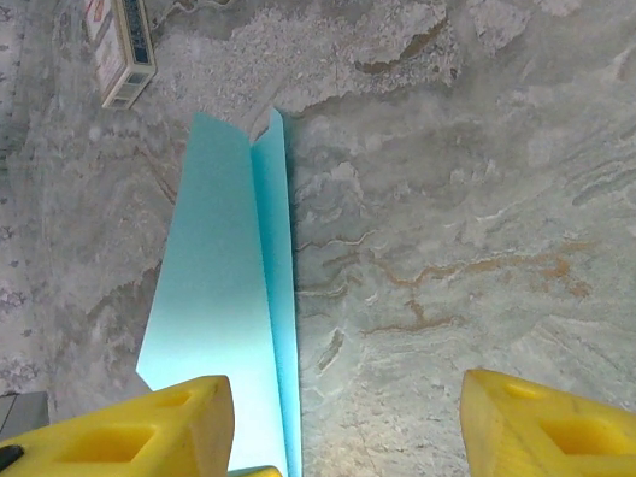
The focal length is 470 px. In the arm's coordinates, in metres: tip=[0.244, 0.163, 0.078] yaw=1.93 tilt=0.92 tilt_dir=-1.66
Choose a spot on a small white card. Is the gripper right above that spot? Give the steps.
Small white card: pixel (118, 23)
Spot straight below the gripper: (515, 326)
Error right in the picture: about -0.252 m
Error up in the picture: about 0.143 m
Picture right, in the arm's axes = (cos(yaw), sin(yaw)) = (cos(1.93), sin(1.93)) = (-0.352, 0.936)
Picture up, in the arm's axes = (-sin(yaw), cos(yaw)) = (-0.936, -0.352)
Move = error right * picture right + error up * picture up = -0.252 * (-0.352, 0.936) + 0.143 * (-0.936, -0.352) = (-0.045, -0.286) m
Goal = tip + move = (0.244, 0.163) + (-0.045, -0.286) = (0.199, -0.123) m
Distance to move = sqrt((-0.045)^2 + (-0.286)^2) = 0.290 m
Lined up (within 0.02 m)? 0.290 >= 0.02, so no
